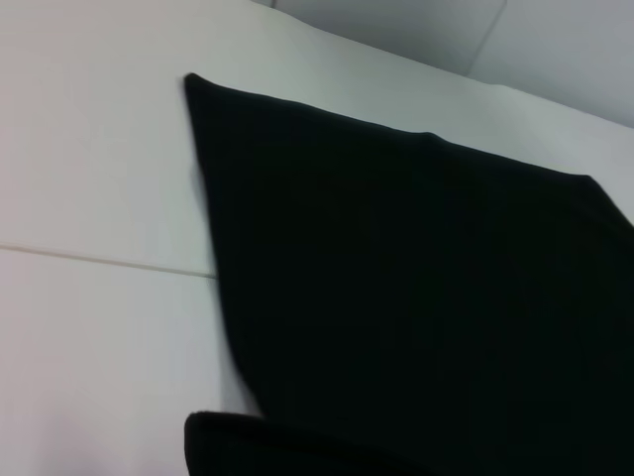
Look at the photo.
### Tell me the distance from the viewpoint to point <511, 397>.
379 millimeters

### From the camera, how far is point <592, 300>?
520 millimeters

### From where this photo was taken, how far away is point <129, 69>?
537 millimeters

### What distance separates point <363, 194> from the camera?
513 millimeters

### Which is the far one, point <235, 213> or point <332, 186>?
point <332, 186>

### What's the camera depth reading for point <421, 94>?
797 millimeters

